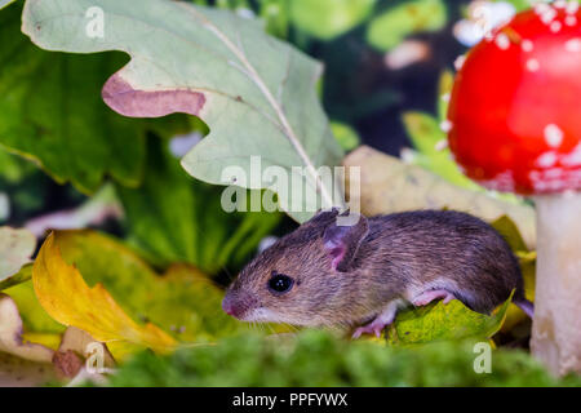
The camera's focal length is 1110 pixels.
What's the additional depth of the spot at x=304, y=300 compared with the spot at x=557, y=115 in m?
0.078 m
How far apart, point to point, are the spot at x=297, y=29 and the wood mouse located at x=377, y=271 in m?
0.161 m
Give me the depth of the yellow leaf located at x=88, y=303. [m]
0.301 m
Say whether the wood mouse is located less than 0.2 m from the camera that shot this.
no
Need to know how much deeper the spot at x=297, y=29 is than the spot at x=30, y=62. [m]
0.082 m
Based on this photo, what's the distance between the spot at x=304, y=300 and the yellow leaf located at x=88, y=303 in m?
0.063 m
